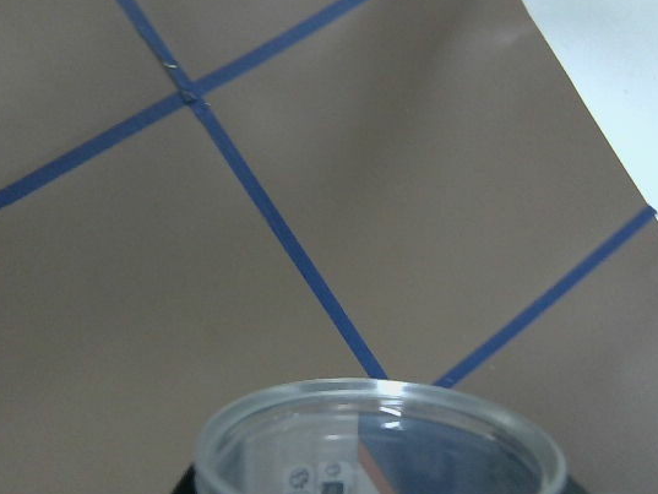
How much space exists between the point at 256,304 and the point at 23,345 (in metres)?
0.134

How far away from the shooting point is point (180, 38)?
353 millimetres

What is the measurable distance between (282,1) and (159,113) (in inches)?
4.28

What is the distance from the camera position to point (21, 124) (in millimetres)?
330

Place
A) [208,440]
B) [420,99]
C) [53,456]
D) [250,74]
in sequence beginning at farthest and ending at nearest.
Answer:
1. [420,99]
2. [250,74]
3. [53,456]
4. [208,440]

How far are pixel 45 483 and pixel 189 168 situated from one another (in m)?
0.199

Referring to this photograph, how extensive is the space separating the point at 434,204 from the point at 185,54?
186 millimetres

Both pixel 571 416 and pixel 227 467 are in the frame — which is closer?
pixel 227 467

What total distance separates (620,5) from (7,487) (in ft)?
1.708

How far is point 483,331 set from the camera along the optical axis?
38.5cm

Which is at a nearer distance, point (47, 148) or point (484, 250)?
point (47, 148)

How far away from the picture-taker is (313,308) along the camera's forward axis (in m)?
0.361

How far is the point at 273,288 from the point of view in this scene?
0.356 metres

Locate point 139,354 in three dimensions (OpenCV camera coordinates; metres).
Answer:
(-0.112, 0.064, 0.336)

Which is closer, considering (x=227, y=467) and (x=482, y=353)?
(x=227, y=467)

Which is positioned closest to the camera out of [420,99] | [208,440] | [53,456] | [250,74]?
[208,440]

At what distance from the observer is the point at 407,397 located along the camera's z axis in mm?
182

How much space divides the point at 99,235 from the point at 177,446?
0.133 meters

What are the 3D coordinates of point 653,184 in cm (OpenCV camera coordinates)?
(24.0, -4.6, 42.4)

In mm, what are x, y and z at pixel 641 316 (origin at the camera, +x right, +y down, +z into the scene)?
(225, 50, 413)

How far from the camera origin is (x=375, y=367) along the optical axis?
367 millimetres

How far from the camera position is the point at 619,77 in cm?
42.4

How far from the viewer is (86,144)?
336mm
